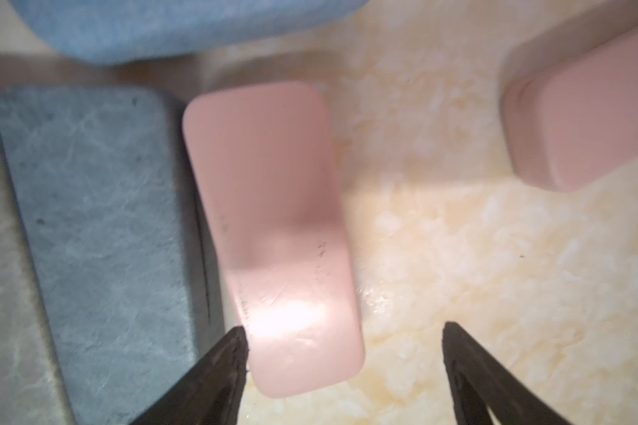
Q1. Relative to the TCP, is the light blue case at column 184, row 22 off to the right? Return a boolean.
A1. false

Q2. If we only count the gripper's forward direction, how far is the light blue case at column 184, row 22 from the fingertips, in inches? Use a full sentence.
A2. In the pointing direction, the distance still to close between the jaws and the light blue case at column 184, row 22 is 2.4 in.

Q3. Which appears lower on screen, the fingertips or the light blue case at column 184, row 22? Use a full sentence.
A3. The fingertips are lower in the picture.

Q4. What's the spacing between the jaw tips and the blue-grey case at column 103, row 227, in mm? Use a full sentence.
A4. The blue-grey case at column 103, row 227 sits 120 mm from the gripper's fingertips.

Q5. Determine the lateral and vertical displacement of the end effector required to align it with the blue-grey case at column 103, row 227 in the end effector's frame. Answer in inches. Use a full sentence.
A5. The sideways and vertical offset from the gripper's axis to the blue-grey case at column 103, row 227 is 4.4 in left and 1.2 in up.

